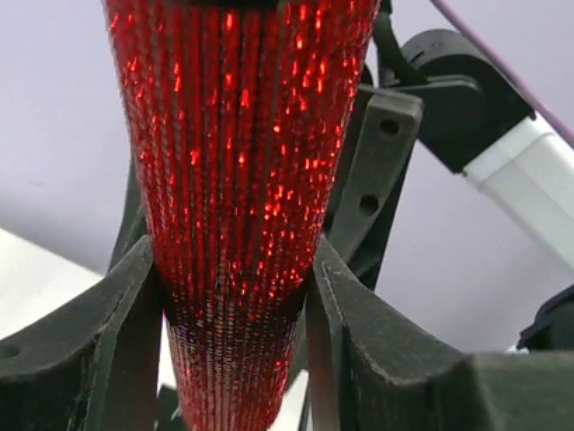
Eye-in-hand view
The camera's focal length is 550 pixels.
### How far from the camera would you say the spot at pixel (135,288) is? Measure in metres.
0.105 metres.

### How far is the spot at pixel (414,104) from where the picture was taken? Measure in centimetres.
22.7 centimetres.

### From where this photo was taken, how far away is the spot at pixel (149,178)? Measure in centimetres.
9.5 centimetres.

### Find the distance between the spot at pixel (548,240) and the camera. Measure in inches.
14.0 inches.

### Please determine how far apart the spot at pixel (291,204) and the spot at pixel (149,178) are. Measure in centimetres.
2.5 centimetres.

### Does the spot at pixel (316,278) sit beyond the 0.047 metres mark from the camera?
Yes.

